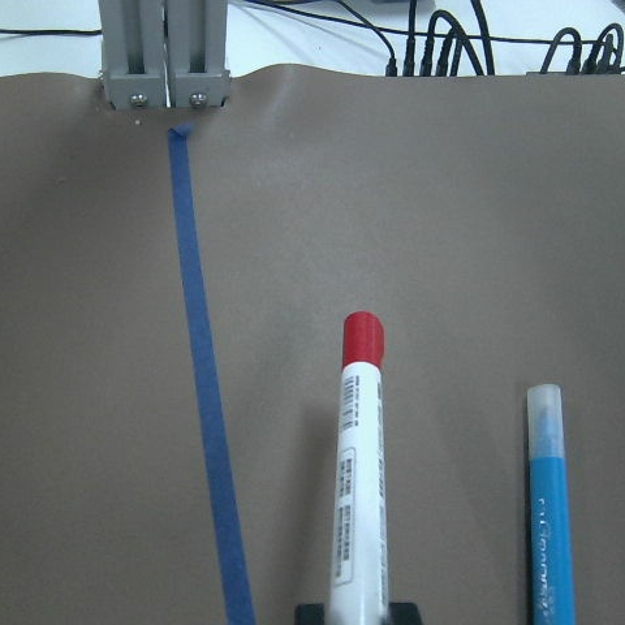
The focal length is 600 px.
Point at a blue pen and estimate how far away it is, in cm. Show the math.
Pixel: (552, 585)
Opposite edges: (530, 505), (566, 504)
Size in the image = √((566 - 530)² + (505 - 504)²) = 36 px
Real size ≈ 1.5 cm
Distance = focal length · real size / size in the image = 600 · 1.5 / 36 = 25.0 cm
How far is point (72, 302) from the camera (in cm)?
28.2
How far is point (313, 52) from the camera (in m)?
0.565
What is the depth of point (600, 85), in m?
0.434
